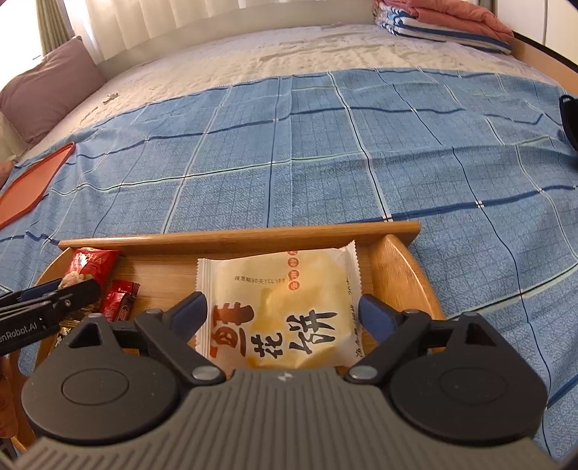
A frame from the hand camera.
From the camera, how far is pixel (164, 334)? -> 0.073 m
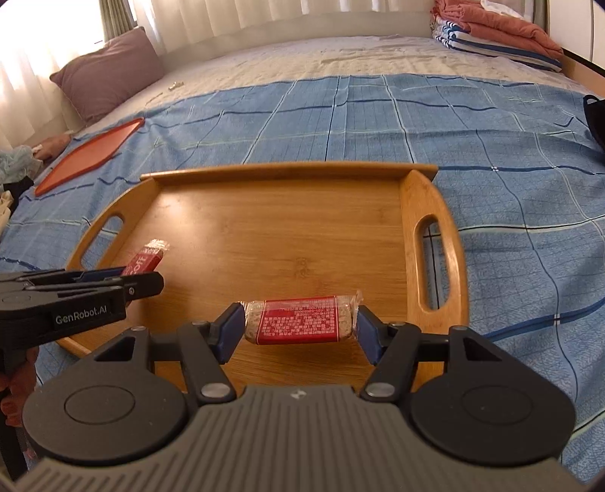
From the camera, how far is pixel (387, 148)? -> 0.338 m
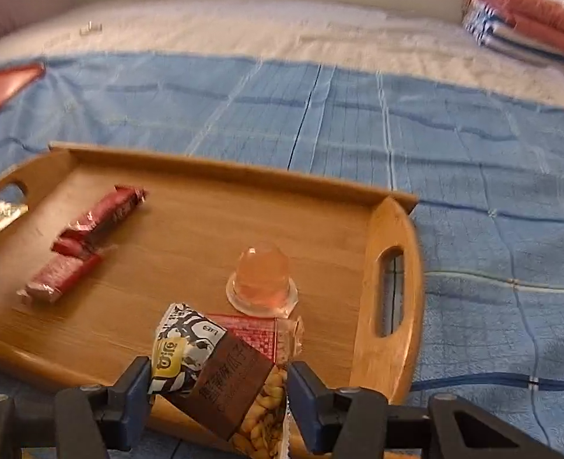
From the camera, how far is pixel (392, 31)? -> 1.108 m
